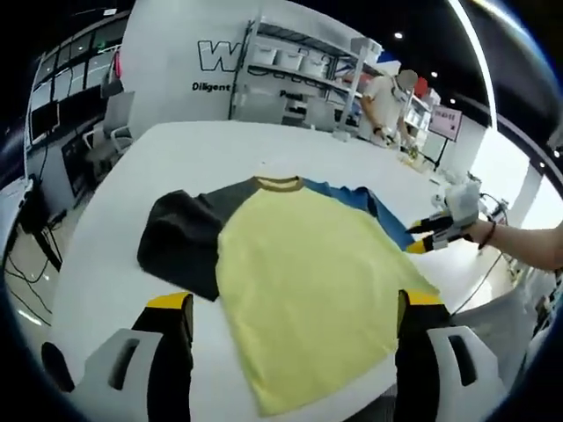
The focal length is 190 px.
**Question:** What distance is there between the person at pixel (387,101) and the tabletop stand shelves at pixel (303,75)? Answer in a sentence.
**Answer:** They're about 1.13 m apart.

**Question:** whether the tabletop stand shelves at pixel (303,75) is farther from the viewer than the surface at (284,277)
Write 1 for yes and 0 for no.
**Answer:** 1

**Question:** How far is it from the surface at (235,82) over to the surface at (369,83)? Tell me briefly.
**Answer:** About 1.78 m, straight-line.

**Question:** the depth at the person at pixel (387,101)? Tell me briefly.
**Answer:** Roughly 1.24 m.

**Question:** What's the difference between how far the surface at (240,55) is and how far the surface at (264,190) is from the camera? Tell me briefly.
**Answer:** 1.42 m, approximately.

